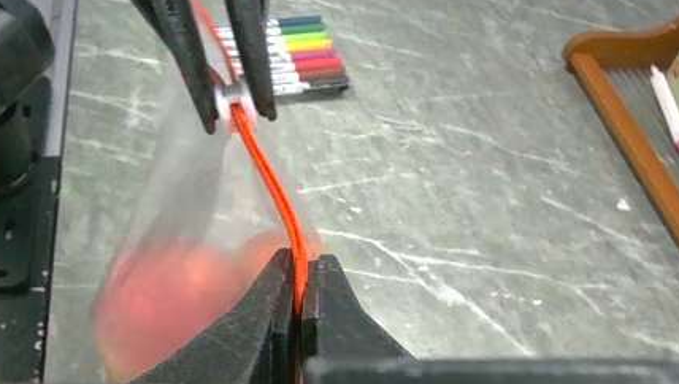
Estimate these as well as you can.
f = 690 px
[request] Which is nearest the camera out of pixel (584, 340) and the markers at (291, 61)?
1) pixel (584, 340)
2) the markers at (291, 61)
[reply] 1)
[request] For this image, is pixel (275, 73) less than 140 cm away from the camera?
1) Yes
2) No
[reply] 1)
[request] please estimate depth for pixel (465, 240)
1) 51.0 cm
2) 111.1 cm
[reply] 1)
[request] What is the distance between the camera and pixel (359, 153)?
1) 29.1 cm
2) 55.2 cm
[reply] 2)
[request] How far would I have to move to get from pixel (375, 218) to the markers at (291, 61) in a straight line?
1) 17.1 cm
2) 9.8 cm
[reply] 1)
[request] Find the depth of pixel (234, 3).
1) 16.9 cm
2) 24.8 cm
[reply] 1)
